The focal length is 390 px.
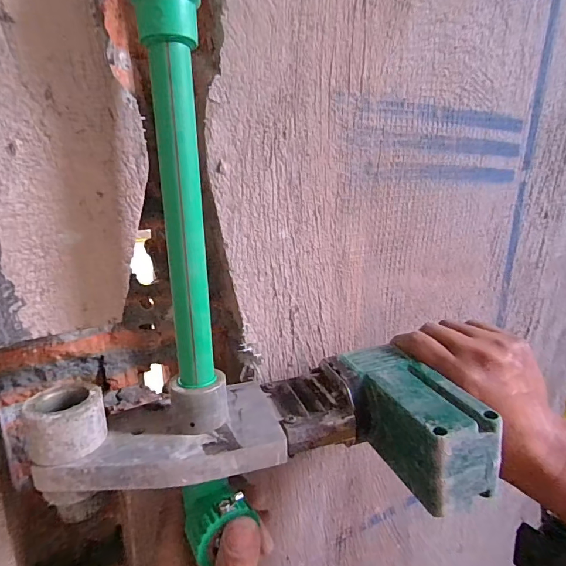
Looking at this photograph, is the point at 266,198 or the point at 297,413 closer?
the point at 297,413

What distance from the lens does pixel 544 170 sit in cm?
42.8

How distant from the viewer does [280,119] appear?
0.26 meters

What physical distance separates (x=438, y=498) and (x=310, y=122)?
0.24 meters

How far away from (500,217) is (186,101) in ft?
1.14

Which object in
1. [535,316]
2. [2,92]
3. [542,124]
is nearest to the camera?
[2,92]

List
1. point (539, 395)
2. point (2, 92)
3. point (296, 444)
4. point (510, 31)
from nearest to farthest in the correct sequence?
point (2, 92) < point (296, 444) < point (539, 395) < point (510, 31)

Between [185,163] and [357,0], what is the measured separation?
0.18 m

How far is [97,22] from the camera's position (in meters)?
0.20

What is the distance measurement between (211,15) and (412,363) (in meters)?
0.25

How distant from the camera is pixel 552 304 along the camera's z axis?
1.671 feet

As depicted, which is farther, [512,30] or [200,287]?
[512,30]

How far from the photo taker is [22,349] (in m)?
0.26

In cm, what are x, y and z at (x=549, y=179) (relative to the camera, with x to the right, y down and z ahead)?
(29.7, -11.5, 43.6)

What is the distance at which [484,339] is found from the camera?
267 millimetres

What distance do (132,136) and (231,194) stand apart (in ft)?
0.22

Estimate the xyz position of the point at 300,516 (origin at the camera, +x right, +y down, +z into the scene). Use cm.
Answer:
(1.6, 21.4, 35.8)

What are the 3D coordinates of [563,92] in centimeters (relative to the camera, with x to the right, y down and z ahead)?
(29.7, -20.1, 41.3)

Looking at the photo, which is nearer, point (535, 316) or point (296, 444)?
point (296, 444)

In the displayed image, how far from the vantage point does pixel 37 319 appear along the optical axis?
217 mm

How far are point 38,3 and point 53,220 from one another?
103mm

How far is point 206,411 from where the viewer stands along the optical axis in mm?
227

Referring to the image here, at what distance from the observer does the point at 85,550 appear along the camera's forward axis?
330 millimetres
